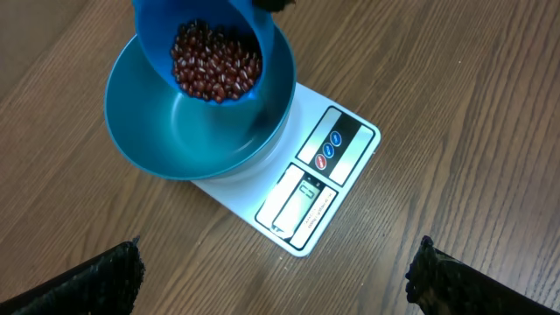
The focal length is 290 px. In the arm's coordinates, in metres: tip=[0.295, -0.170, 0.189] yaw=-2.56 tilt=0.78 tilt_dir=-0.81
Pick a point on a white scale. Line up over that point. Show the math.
White scale: pixel (284, 192)
Spot straight below the gripper: (313, 253)
Error right in the image ~ -0.026 m
Error up in the image ~ 0.058 m
Image right, in the arm's axes = (cos(yaw), sin(yaw)) = (cos(-2.56), sin(-2.56)) = (-0.836, -0.549)
Image up, in the arm's axes = (-sin(yaw), cos(yaw)) = (0.549, -0.836)
Move = error right * image right + error up * image up = -0.026 * (-0.836, -0.549) + 0.058 * (0.549, -0.836) = (0.054, -0.034) m
Target = tip + move = (0.295, -0.170) + (0.054, -0.034) = (0.349, -0.204) m
Distance to move = sqrt(0.054**2 + (-0.034)**2) = 0.064 m
Lined up to begin with (within 0.02 m)? 0.064 >= 0.02, so no
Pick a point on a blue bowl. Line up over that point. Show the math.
Blue bowl: pixel (185, 139)
Spot straight below the gripper: (313, 253)
Error right in the image ~ -0.125 m
Error up in the image ~ 0.110 m
Image right, in the arm's axes = (cos(yaw), sin(yaw)) = (cos(-2.56), sin(-2.56)) = (-0.836, -0.549)
Image up, in the arm's axes = (-sin(yaw), cos(yaw)) = (0.549, -0.836)
Move = error right * image right + error up * image up = -0.125 * (-0.836, -0.549) + 0.110 * (0.549, -0.836) = (0.165, -0.023) m
Target = tip + move = (0.295, -0.170) + (0.165, -0.023) = (0.460, -0.193) m
Distance to move = sqrt(0.165**2 + (-0.023)**2) = 0.167 m
Lined up to begin with (within 0.02 m)? 0.167 >= 0.02, so no
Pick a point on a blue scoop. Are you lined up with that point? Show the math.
Blue scoop: pixel (160, 14)
Spot straight below the gripper: (313, 253)
Error right in the image ~ -0.089 m
Error up in the image ~ 0.152 m
Image right, in the arm's axes = (cos(yaw), sin(yaw)) = (cos(-2.56), sin(-2.56)) = (-0.836, -0.549)
Image up, in the arm's axes = (-sin(yaw), cos(yaw)) = (0.549, -0.836)
Move = error right * image right + error up * image up = -0.089 * (-0.836, -0.549) + 0.152 * (0.549, -0.836) = (0.158, -0.078) m
Target = tip + move = (0.295, -0.170) + (0.158, -0.078) = (0.453, -0.248) m
Distance to move = sqrt(0.158**2 + (-0.078)**2) = 0.176 m
Lined up (within 0.02 m)? 0.176 >= 0.02, so no
